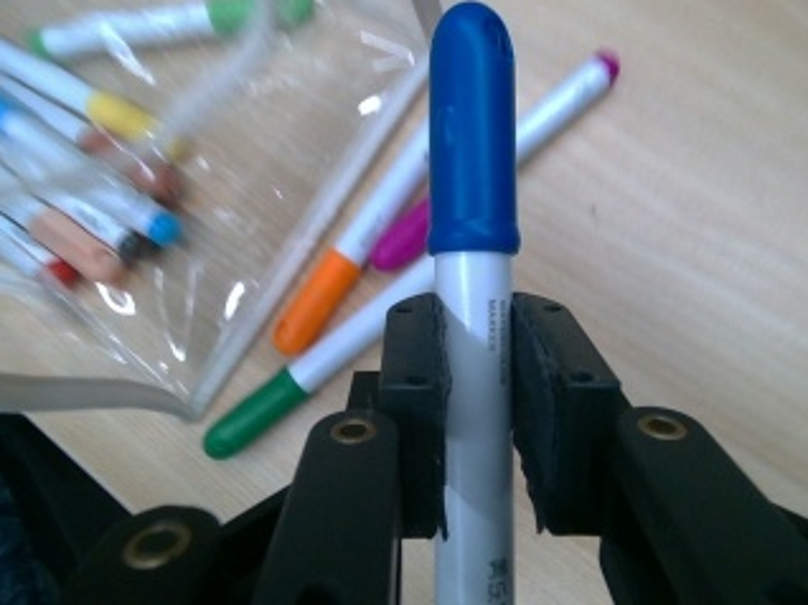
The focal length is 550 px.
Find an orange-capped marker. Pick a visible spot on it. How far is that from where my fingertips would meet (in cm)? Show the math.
Where the fingertips would meet: pixel (469, 332), depth ≈ 11.2 cm
Orange-capped marker: pixel (326, 293), depth ≈ 22.8 cm
Ahead = object depth - fingertip depth = 22.8 - 11.2 = 11.6 cm
Right of the fingertips ≈ -5.0 cm
Down from the fingertips ≈ -0.9 cm
Total distance = √(ahead² + right² + down²) = √(11.6² + (-5.0)² + (-0.9)²) = 12.7 cm
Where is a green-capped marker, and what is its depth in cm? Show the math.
Position in the image: (255, 420)
Edge pixels: (207, 453), (296, 382)
Size in pixels = √((296 - 207)² + (453 - 382)²) = 114 px
True size ≈ 4.5 cm
Depth = focal length · true size / size in pixels = 550 · 4.5 / 114 = 21.7 cm
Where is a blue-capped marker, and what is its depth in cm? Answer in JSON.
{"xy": [473, 186], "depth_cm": 10.4}
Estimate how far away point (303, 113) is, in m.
0.256
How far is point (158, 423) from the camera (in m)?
0.236
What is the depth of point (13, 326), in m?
0.250
